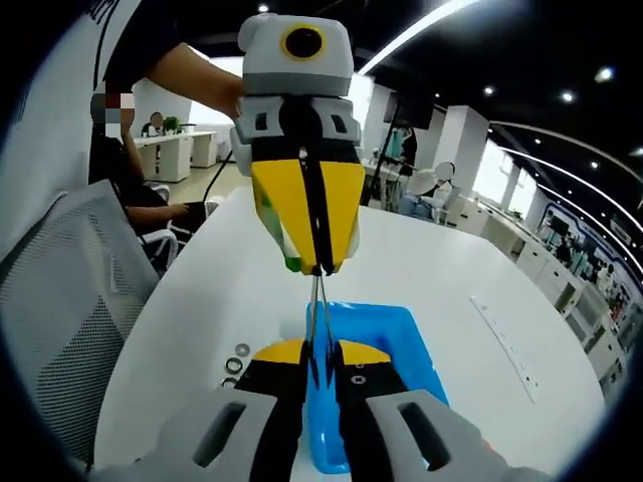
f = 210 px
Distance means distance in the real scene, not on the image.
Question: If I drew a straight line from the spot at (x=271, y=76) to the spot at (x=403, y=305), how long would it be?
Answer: 13 in.

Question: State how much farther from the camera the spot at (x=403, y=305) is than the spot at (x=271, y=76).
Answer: 8 in.

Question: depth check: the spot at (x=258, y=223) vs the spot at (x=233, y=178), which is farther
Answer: The spot at (x=233, y=178).

